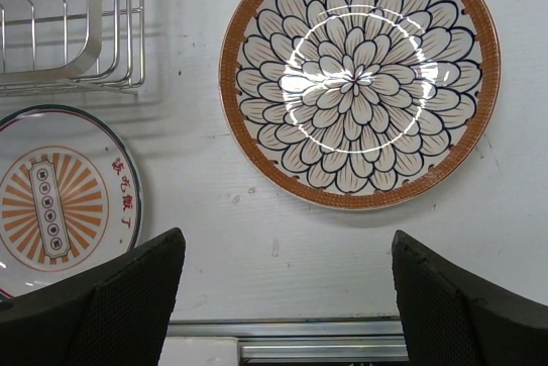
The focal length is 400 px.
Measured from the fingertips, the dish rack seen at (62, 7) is 35.7 centimetres away.
